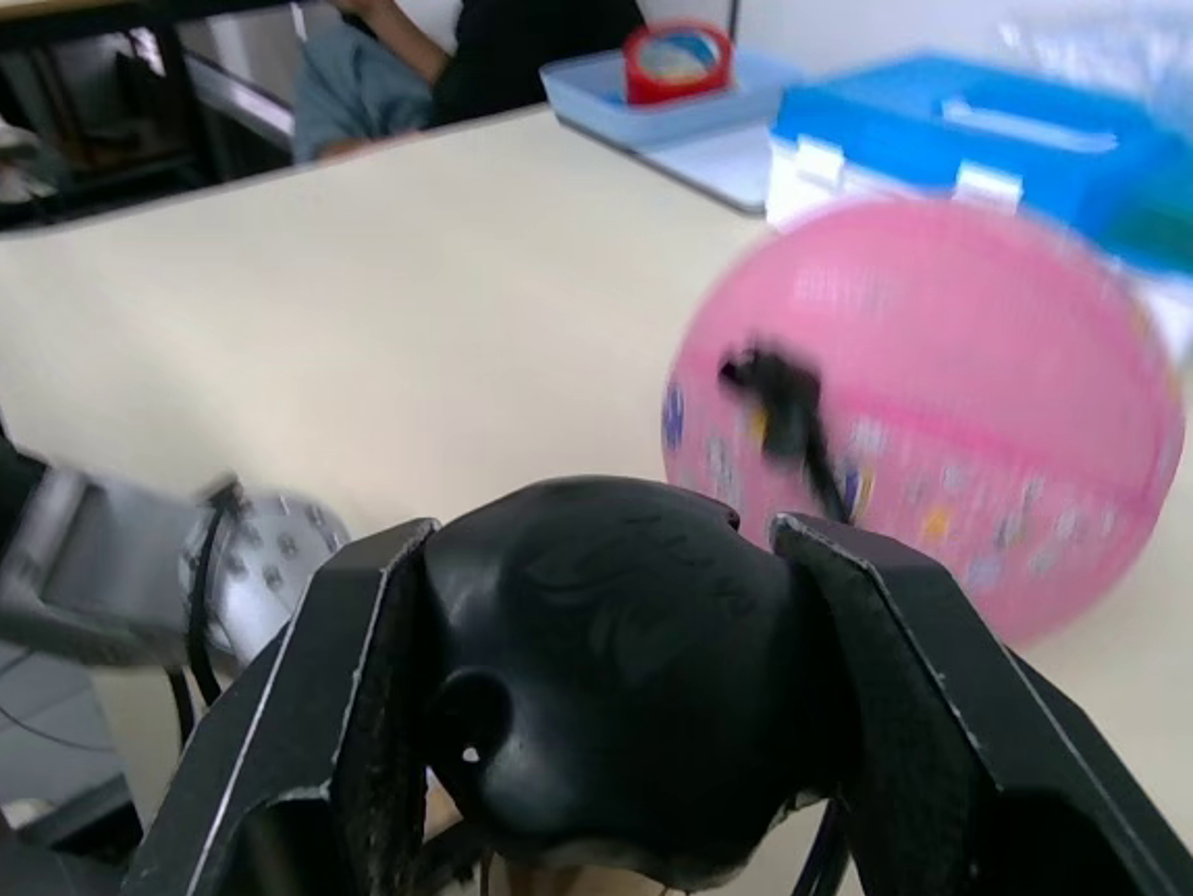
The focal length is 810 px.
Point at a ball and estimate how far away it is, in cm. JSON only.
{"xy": [1000, 406], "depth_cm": 23.2}
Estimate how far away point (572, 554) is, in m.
0.080
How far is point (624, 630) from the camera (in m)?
0.074
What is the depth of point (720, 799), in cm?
6.9
